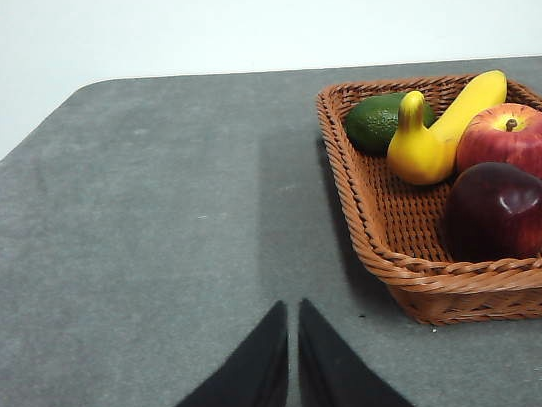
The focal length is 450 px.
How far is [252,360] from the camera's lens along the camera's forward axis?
0.09 m

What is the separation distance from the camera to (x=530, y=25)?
2.238 ft

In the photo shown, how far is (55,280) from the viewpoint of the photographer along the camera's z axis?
1.068ft

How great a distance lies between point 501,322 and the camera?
0.865 feet

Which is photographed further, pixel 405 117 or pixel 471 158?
pixel 471 158

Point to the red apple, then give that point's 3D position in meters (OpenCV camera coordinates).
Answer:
[510,135], at (0.165, -0.047, 0.307)

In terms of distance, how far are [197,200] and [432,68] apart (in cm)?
46.5

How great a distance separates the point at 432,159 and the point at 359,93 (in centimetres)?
14.8

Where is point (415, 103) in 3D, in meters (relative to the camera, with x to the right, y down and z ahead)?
(0.095, -0.066, 0.295)

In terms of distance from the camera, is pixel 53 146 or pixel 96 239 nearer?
pixel 96 239

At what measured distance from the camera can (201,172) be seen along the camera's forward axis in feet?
1.46

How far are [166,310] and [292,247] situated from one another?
100 mm

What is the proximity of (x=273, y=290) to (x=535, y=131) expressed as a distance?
0.687ft

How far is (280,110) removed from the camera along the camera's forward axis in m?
0.57

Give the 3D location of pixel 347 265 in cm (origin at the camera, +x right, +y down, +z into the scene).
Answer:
(5.4, 4.4, 31.6)

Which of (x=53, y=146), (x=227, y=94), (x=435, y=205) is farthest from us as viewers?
(x=227, y=94)

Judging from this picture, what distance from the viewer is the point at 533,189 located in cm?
25.3

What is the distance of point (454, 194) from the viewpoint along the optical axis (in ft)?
0.93

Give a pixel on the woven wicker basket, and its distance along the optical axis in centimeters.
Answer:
[436,289], 21.3 centimeters
